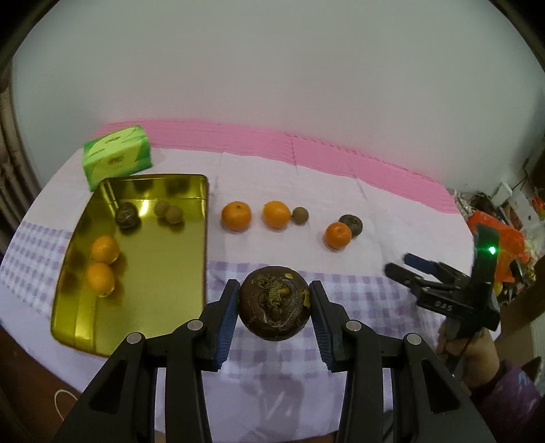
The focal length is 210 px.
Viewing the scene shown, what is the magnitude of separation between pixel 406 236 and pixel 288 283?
1.216 feet

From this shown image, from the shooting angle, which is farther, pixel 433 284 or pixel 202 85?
pixel 202 85

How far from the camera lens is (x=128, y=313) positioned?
180 mm

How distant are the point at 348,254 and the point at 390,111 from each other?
1.439 feet

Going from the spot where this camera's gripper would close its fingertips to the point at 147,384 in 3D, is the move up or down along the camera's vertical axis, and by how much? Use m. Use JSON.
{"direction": "down", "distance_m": 0.019}

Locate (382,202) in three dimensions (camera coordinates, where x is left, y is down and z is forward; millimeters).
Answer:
(-241, -61, 415)

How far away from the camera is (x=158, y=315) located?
0.624ft

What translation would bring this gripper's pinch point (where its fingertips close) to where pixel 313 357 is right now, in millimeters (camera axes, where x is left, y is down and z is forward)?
(-44, 104, 67)

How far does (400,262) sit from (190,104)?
1.937 feet

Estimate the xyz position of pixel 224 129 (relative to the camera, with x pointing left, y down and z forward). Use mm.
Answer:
(120, -250, 468)

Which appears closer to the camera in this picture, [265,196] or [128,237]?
[128,237]

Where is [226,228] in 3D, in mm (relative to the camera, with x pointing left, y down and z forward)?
(65, -3, 285)

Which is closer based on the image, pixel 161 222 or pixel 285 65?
pixel 161 222

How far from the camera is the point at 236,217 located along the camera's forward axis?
0.27 metres

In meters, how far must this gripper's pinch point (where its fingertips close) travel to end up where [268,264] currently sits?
0.13

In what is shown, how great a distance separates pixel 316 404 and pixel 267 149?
0.46m

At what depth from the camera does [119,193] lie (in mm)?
255

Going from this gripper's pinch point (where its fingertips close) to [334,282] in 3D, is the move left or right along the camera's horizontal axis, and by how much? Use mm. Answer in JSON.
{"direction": "right", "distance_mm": 82}

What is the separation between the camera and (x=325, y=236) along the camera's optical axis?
301 millimetres

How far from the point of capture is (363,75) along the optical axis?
1.230 ft

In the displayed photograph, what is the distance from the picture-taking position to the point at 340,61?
1.164ft

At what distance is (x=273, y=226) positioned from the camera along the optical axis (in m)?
0.30

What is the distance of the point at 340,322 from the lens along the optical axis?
78 mm

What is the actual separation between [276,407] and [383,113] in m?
0.65

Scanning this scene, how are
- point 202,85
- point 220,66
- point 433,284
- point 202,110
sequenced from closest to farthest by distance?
point 433,284 → point 220,66 → point 202,85 → point 202,110

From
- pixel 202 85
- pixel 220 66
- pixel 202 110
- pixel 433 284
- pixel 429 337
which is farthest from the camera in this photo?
pixel 202 110

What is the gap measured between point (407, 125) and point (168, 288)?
68.1 cm
